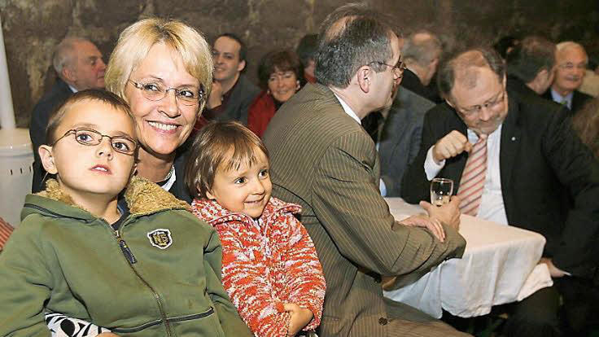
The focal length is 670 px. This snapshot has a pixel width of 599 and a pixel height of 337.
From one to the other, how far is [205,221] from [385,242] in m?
0.64

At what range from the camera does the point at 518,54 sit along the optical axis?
17.9 feet

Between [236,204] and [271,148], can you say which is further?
[271,148]

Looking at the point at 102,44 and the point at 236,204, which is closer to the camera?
the point at 236,204

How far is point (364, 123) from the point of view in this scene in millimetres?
4629

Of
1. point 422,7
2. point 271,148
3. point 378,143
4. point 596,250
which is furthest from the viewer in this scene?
point 422,7

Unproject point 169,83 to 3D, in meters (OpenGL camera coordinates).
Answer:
(-0.43, 0.28, -2.18)

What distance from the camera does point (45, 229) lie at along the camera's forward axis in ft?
5.44

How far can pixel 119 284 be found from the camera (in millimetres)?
1688

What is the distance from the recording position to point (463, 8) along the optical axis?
8.24 meters

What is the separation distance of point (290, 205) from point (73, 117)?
2.48 ft

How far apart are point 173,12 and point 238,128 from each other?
4.50 meters

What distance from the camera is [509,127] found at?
349cm

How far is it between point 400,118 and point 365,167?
2338mm

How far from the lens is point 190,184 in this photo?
221cm

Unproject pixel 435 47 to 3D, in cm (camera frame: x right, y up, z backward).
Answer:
(121, 108, -593)

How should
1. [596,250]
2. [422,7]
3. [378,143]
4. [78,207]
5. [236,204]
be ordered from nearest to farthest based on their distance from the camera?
[78,207] < [236,204] < [596,250] < [378,143] < [422,7]

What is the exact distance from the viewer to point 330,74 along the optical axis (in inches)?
106

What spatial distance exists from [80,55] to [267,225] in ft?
13.0

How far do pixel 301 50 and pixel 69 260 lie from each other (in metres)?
4.93

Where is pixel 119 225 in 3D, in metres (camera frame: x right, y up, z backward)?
(-0.50, -0.16, -1.86)

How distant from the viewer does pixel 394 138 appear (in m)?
4.55

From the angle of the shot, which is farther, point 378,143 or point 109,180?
point 378,143
